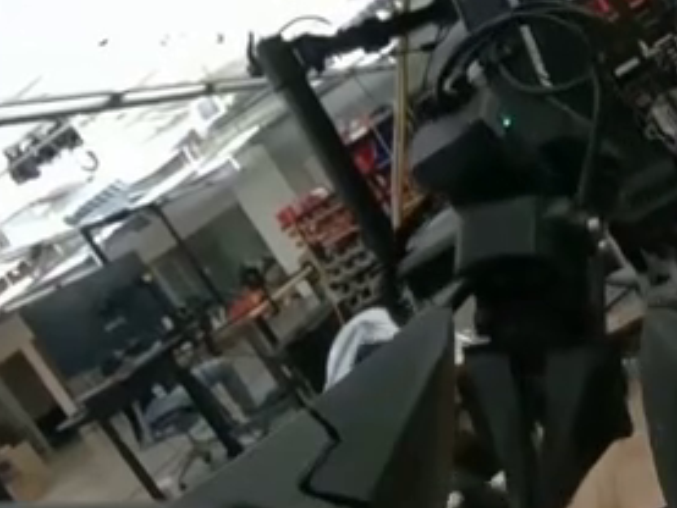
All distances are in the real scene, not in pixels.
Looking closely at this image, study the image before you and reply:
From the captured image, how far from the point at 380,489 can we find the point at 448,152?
0.342 meters

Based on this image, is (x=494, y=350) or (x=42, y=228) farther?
(x=42, y=228)

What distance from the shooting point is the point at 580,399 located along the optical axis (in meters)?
0.339

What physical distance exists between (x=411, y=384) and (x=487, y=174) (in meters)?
0.325

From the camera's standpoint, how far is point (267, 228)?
4.726m

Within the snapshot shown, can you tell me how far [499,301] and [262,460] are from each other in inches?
11.82

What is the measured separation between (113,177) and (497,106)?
4.664 m

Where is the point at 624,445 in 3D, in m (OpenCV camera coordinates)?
(0.257, 0.174, 0.690)

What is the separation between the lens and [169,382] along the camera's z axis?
383.1cm

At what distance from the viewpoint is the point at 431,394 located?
0.080 meters

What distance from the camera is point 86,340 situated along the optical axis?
418.1 cm

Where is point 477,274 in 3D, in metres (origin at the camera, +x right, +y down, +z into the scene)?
(0.064, 0.009, 0.355)

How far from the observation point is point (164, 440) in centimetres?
383.5

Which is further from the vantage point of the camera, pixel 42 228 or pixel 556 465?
pixel 42 228

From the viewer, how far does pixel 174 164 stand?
483.4 centimetres

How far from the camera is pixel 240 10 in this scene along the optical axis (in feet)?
14.702

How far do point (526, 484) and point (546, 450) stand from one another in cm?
1.7

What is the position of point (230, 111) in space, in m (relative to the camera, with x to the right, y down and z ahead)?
(-0.613, -0.849, 4.804)

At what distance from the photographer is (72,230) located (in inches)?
189.81

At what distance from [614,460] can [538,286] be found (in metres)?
0.404
